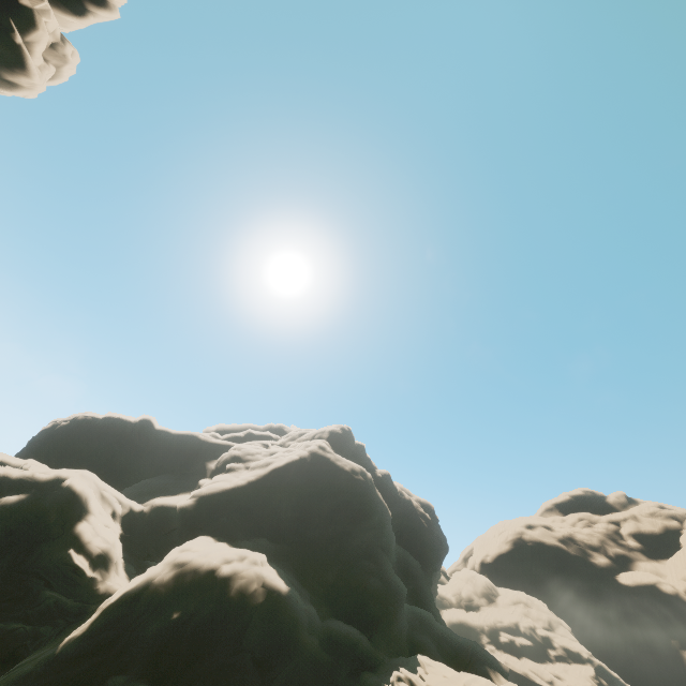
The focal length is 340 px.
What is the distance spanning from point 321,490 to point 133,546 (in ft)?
58.8

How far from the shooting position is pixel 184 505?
31.2m

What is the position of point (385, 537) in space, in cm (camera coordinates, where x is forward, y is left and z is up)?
(4294, -530, -2435)

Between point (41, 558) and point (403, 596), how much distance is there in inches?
1170

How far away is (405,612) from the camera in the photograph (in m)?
36.6

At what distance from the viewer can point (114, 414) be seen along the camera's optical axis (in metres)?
48.9

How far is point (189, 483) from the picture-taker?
1577 inches

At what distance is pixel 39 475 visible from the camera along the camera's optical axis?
80.2 feet

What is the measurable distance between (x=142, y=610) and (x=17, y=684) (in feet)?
17.4

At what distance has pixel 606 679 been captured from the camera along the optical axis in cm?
5700

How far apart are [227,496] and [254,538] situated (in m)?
5.17

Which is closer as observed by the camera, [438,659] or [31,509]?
[31,509]

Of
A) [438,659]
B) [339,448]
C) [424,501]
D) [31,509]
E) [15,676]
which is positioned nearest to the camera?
[15,676]

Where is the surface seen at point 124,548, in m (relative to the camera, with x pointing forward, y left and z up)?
(28.80, 18.31, -17.23)

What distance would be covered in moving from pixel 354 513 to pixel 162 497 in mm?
19828

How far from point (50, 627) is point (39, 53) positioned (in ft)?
120

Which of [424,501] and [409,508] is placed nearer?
[409,508]

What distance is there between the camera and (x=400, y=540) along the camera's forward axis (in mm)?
53719

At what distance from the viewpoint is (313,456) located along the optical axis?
42656 mm

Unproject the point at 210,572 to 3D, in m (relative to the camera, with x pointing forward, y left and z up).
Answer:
(22.19, 8.56, -14.87)

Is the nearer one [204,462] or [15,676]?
[15,676]

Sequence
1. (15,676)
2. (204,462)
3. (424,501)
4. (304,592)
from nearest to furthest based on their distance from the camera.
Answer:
1. (15,676)
2. (304,592)
3. (204,462)
4. (424,501)

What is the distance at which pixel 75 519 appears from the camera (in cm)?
2219
